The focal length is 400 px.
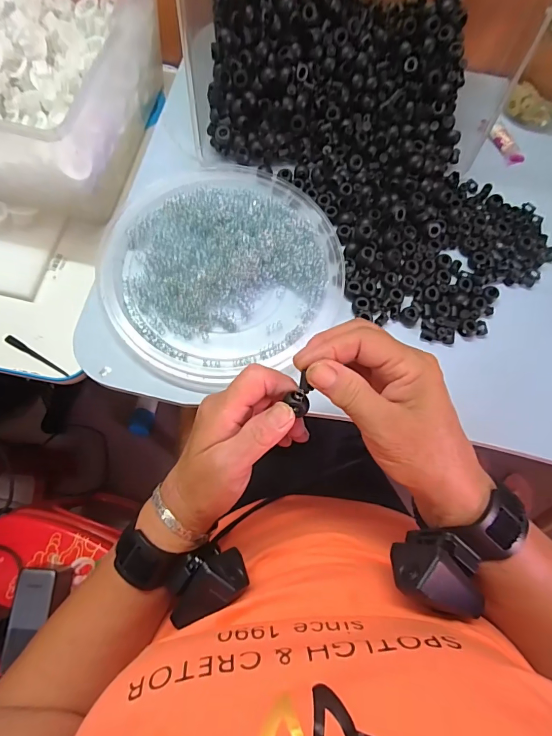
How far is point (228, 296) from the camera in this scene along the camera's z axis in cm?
40.3

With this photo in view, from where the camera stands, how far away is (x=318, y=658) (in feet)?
0.639

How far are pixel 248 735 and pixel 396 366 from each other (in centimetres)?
19.9

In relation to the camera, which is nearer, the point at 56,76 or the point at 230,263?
the point at 230,263

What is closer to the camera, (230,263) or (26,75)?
(230,263)

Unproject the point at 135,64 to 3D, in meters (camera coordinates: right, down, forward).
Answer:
(-0.165, -0.351, 0.498)

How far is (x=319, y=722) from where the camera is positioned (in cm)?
16.5

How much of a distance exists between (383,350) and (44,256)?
1.485ft

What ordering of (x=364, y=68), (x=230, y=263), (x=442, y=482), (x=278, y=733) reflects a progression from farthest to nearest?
(x=364, y=68)
(x=230, y=263)
(x=442, y=482)
(x=278, y=733)

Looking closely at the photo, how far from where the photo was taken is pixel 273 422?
259mm

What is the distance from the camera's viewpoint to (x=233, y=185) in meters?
0.453

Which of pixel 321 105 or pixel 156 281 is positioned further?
pixel 321 105

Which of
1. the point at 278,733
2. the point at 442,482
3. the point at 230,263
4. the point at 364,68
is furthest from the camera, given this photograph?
the point at 364,68

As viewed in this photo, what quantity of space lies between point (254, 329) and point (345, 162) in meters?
0.220

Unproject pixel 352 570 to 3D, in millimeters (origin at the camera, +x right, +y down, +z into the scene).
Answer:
(55, 146, 279)

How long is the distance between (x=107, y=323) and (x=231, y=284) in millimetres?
126

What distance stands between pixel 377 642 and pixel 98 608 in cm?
19.9

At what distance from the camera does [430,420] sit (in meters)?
0.233

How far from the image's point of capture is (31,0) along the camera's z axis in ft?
1.686

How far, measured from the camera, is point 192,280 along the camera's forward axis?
40.2cm

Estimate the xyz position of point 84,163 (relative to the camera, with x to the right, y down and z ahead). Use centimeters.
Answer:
(-20.1, -21.1, 43.8)

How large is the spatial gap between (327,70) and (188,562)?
50.5 centimetres

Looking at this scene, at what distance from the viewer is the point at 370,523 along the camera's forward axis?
0.339 meters
